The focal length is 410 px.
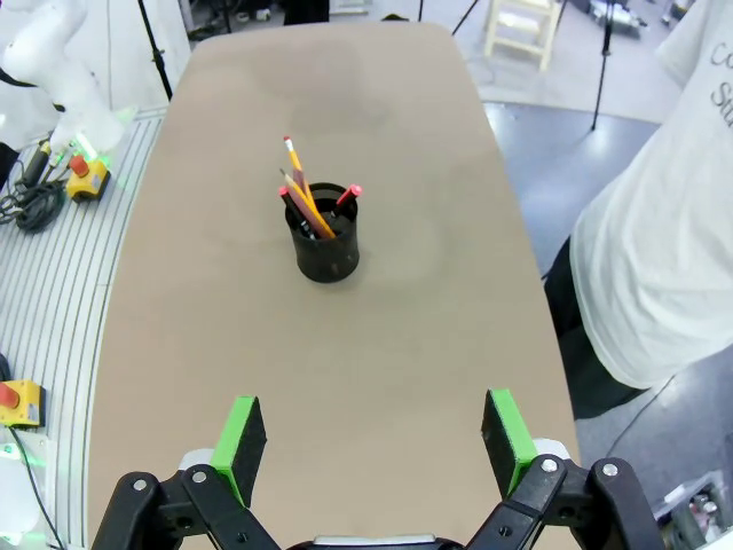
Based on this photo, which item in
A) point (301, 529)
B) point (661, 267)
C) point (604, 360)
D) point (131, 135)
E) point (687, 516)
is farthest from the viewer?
point (687, 516)

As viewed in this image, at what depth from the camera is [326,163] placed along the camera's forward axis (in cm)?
62.4

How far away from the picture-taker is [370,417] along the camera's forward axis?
44.8 centimetres

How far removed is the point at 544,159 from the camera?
1952 mm

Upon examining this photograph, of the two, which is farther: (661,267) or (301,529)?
(661,267)

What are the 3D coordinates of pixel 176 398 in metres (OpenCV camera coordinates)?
(-0.228, 0.133, 0.453)

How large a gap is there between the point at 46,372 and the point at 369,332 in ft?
1.99

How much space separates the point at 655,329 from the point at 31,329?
1.08 meters

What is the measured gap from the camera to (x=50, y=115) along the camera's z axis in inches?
53.26

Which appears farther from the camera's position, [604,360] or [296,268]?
[604,360]

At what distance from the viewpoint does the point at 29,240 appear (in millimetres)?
722

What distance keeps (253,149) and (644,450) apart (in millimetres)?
1647

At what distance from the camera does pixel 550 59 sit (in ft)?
8.06

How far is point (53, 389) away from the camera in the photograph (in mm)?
576

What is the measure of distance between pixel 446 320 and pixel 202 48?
0.82m

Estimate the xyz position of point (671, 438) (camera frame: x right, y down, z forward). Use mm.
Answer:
(1234, 610, 1278)

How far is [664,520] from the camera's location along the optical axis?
102.6 centimetres

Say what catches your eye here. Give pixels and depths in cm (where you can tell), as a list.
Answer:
- yellow-orange pencil (299,177): 45.7 cm
- black mesh pen holder (329,243)
- pinkish-red pen (349,195): 45.8 cm
- red stop button (9,395)
